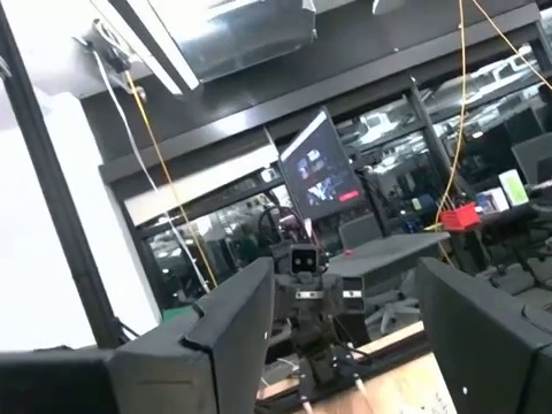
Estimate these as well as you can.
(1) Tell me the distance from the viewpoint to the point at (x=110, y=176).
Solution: 4.05 metres
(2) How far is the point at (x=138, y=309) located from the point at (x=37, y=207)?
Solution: 1.26 metres
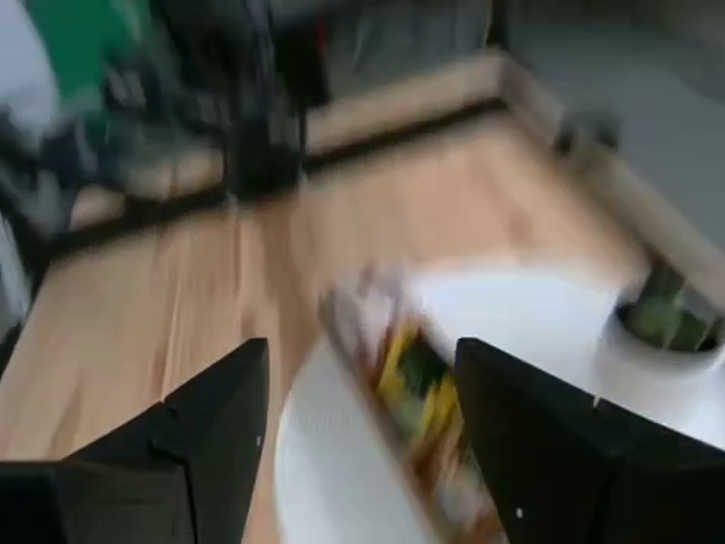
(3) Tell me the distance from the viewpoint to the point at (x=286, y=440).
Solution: 0.42 metres
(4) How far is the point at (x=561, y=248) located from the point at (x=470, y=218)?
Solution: 0.10 metres
